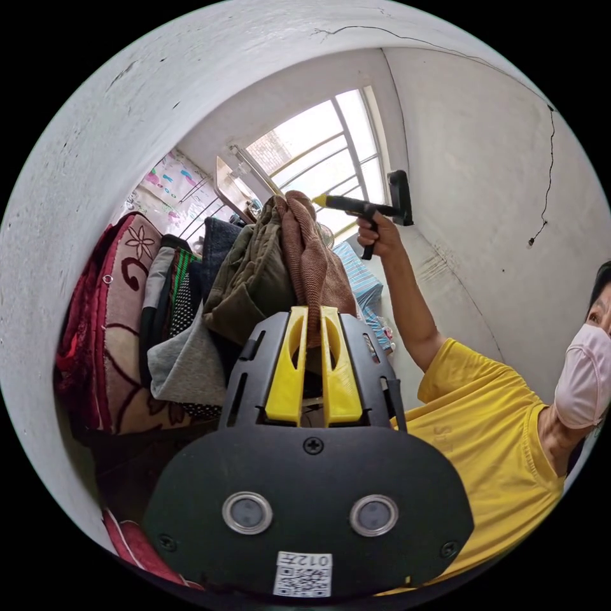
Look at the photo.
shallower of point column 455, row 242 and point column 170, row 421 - Point column 170, row 421
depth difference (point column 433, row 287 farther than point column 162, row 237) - 2.25 meters
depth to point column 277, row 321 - 0.10 meters
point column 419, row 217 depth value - 2.78 meters
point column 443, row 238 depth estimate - 2.46 meters
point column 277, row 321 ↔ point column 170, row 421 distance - 0.37 meters
